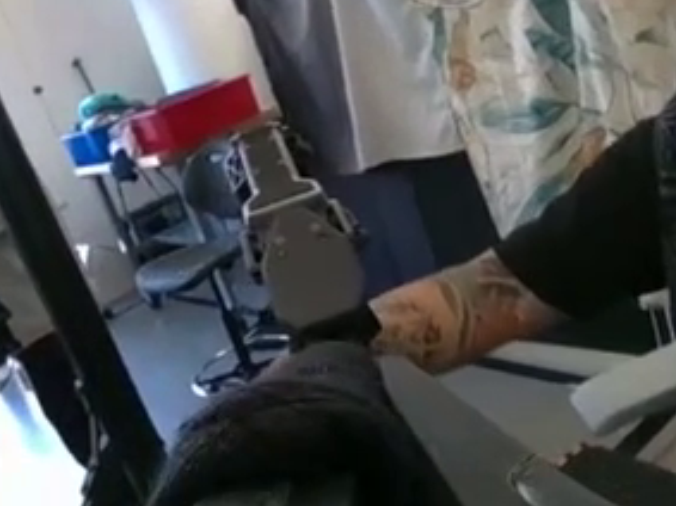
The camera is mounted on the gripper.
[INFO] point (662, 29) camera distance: 86.4 inches
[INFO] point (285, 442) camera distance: 3.0 inches
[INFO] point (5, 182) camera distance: 24.1 inches
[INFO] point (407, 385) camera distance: 3.8 inches
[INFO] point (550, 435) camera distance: 94.1 inches
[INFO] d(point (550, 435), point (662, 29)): 48.1 inches
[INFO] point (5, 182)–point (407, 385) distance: 23.3 inches
